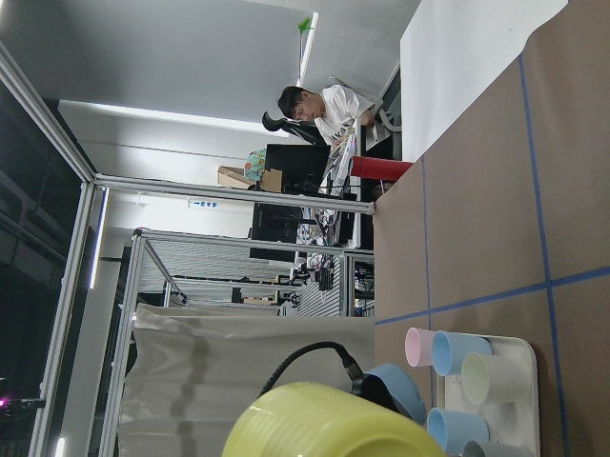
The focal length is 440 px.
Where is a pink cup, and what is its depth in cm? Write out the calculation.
Pixel: (417, 342)
Edges: (417, 365), (420, 328)
Size in the image = sqrt((420 - 417)**2 + (365 - 328)**2) = 37 px
Physical size ~ 7.0 cm
Depth = focal length * physical size / size in the image = 440 * 7.0 / 37 = 83.2 cm
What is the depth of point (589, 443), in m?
0.54
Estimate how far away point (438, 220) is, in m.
1.01
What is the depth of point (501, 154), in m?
0.79
